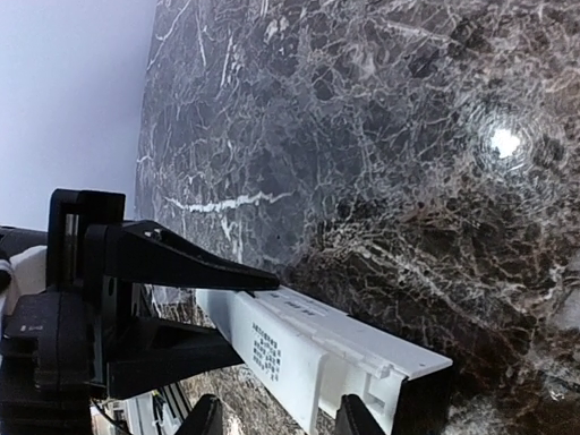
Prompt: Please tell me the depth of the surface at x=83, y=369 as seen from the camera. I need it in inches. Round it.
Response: 3 inches

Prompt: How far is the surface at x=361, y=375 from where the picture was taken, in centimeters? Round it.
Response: 10 centimeters

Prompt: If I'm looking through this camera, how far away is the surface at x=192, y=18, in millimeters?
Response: 359 millimeters

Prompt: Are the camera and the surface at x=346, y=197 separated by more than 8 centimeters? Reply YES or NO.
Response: YES

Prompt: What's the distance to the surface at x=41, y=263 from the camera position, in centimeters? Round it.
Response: 14 centimeters

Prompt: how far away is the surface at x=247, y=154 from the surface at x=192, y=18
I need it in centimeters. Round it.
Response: 23 centimeters

